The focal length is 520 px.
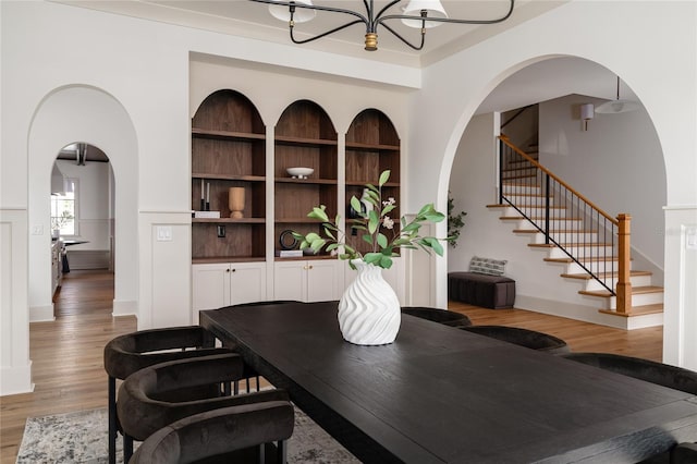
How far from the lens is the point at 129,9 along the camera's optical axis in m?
4.04

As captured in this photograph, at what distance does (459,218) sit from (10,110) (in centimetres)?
624

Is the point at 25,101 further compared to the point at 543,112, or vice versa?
the point at 543,112

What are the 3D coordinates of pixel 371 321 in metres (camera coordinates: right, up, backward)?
(0.09, -0.36, -2.06)

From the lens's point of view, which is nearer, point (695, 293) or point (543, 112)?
point (695, 293)

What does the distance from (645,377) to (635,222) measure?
6.54 meters

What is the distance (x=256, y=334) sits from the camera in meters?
2.24

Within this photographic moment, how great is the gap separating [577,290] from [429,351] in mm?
5238

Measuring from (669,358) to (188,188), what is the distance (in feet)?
12.0

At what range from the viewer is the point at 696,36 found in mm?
2971

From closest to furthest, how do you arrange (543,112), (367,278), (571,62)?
(367,278), (571,62), (543,112)

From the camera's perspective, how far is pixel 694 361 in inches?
117

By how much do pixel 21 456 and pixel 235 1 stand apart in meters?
3.30

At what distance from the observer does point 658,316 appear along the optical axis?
6.11 meters

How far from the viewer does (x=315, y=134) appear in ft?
18.4

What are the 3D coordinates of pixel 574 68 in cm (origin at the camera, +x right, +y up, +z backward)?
(248, 180, -571)

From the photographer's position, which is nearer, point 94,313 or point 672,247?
point 672,247

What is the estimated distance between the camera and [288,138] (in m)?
5.04

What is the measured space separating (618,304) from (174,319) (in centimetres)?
496

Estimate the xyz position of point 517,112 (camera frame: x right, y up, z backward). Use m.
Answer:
(3.41, 2.40, -10.46)

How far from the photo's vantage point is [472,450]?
3.66 ft

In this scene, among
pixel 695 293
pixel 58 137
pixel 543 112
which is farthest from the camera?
pixel 543 112

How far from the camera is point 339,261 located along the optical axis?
17.1 feet
